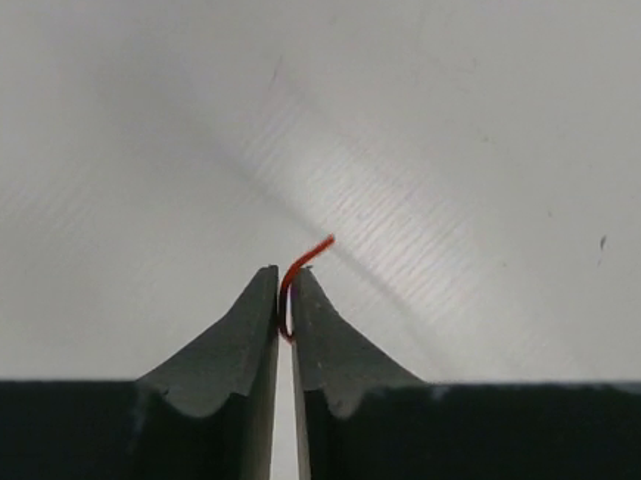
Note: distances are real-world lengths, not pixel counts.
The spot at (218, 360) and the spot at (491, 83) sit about 0.227 m from each other.
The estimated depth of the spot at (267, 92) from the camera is 0.262 m.
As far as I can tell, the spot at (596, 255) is 0.300 m from the camera.
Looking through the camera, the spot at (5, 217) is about 0.266 m away.
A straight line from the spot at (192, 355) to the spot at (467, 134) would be 0.219 m long.
